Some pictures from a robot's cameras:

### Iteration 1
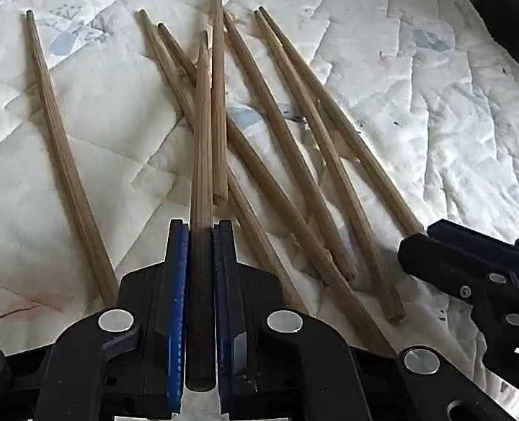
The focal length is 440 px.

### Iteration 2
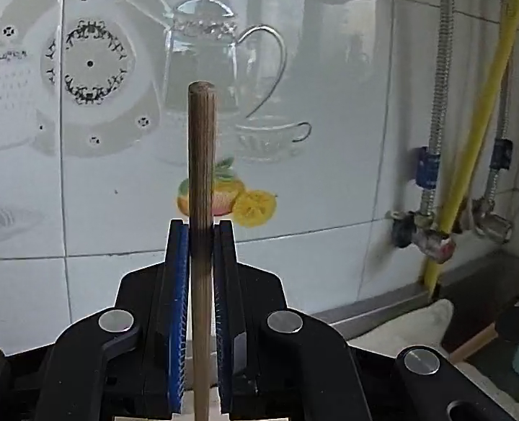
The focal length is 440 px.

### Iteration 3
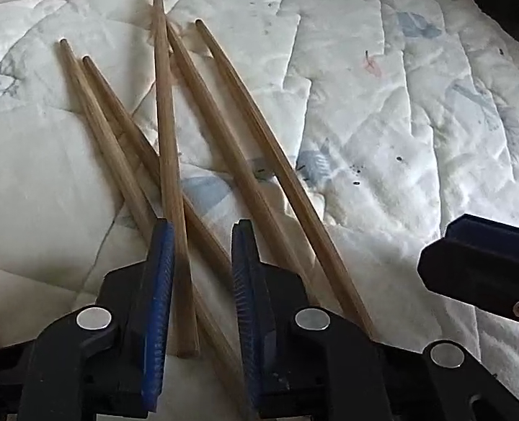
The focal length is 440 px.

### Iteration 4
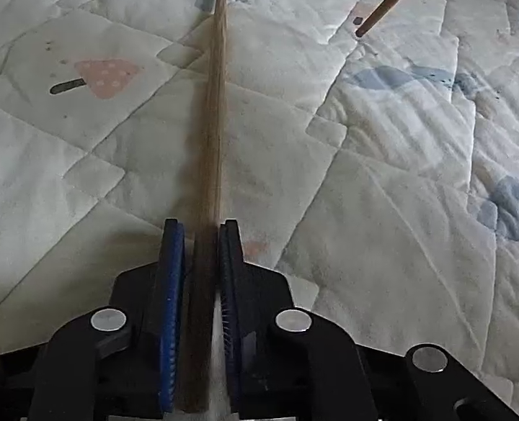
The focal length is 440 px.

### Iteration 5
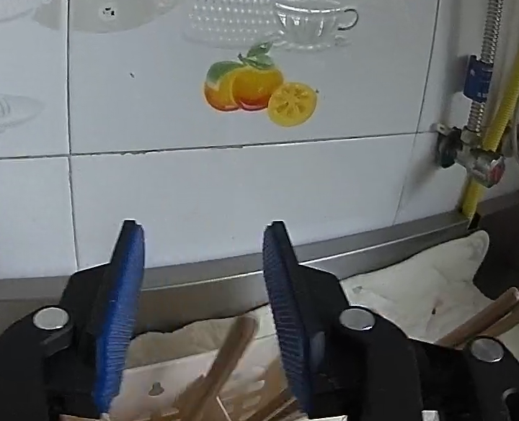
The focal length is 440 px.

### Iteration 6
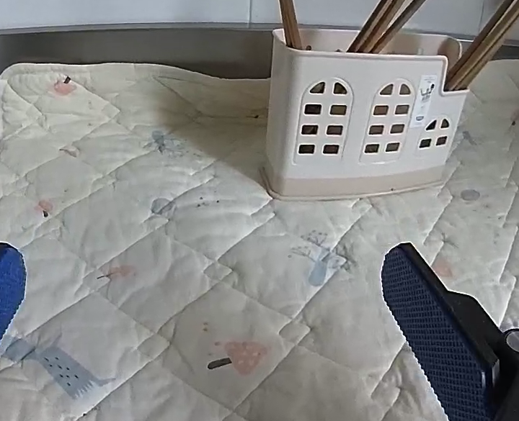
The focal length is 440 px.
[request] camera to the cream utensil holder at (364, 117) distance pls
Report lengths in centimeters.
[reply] 36.9
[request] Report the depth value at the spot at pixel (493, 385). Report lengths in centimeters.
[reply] 7.0
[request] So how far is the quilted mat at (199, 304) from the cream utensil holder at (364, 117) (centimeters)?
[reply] 20.4
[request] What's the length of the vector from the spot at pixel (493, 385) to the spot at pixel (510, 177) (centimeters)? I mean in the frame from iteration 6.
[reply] 47.0
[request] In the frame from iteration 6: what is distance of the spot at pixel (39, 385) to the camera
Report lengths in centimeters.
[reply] 23.3
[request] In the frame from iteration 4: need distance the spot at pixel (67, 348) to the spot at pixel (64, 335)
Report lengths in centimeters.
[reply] 0.4
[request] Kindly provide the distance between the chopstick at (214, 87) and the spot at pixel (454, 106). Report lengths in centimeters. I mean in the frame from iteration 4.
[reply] 12.5
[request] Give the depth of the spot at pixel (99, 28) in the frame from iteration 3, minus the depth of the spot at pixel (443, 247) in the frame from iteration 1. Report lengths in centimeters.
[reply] 4.5
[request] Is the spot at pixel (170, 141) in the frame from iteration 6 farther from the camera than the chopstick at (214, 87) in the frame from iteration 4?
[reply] Yep
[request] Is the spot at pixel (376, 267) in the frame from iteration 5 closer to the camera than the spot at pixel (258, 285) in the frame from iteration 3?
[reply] Nope
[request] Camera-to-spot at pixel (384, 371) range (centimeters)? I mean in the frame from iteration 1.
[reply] 8.1
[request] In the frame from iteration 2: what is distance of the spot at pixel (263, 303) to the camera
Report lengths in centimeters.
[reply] 9.4
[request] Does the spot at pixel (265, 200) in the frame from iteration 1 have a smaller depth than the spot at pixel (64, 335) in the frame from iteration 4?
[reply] Nope
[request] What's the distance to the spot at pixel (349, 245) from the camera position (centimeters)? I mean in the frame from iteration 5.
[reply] 44.9
